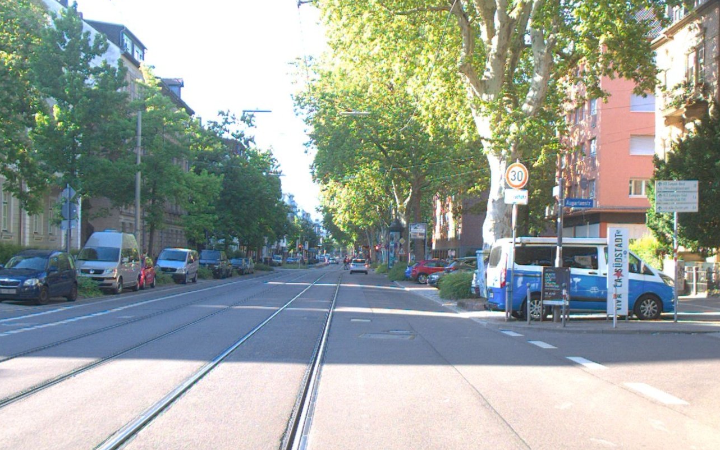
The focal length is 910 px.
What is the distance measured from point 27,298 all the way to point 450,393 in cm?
2030

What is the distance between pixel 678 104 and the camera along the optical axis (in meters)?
44.1

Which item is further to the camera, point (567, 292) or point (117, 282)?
point (117, 282)

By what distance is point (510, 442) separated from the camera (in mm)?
7484

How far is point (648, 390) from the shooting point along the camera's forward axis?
34.2 ft

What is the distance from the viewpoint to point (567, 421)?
8.41 meters

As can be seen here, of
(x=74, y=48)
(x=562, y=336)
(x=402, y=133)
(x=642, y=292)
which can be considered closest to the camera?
(x=562, y=336)

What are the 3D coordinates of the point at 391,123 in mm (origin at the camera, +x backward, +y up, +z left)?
(-66158, 7008, -2332)

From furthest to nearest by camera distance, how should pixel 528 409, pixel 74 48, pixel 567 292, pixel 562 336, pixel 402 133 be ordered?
pixel 402 133 > pixel 74 48 > pixel 567 292 > pixel 562 336 > pixel 528 409

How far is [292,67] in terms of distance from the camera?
68848 mm

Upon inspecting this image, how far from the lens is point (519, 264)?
75.4ft

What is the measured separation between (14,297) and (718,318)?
19.8 meters

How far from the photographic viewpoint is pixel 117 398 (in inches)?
378

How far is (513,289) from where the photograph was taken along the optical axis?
2255 centimetres

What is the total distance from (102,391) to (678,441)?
6056 millimetres

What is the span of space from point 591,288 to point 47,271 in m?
16.5

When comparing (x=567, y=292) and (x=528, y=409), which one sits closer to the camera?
(x=528, y=409)

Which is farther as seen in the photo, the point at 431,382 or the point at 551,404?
the point at 431,382

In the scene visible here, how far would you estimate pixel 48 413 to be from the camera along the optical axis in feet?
28.3

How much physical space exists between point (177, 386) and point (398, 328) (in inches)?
391

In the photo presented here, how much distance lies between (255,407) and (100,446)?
2.16m

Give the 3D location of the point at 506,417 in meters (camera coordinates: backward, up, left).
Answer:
(-8.60, -1.75, -1.40)

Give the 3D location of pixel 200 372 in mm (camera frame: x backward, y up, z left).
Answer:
(-11969, -1860, 2111)
